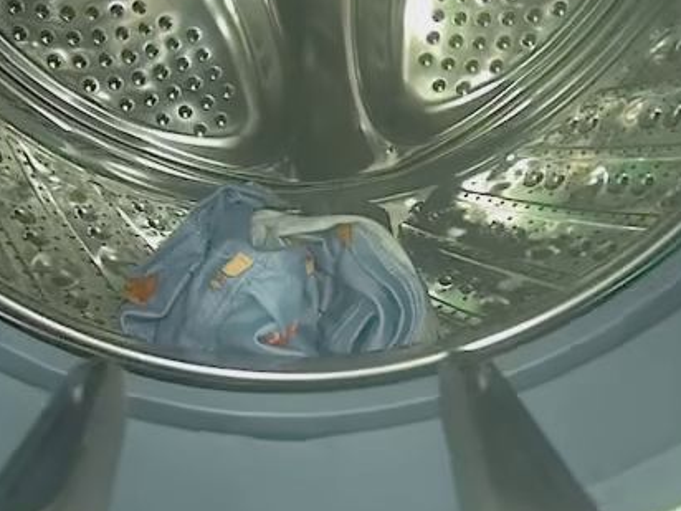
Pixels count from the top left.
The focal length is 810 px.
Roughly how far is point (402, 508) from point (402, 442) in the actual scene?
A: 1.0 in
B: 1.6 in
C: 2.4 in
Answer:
A
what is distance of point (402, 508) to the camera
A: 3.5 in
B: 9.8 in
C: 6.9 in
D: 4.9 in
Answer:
B
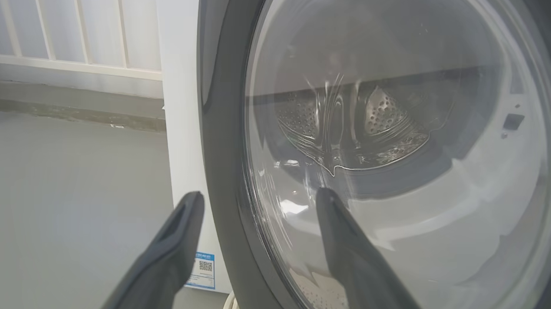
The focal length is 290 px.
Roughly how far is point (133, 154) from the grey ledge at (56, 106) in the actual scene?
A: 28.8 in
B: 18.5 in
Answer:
B
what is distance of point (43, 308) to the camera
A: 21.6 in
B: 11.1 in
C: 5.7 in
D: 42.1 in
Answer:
A
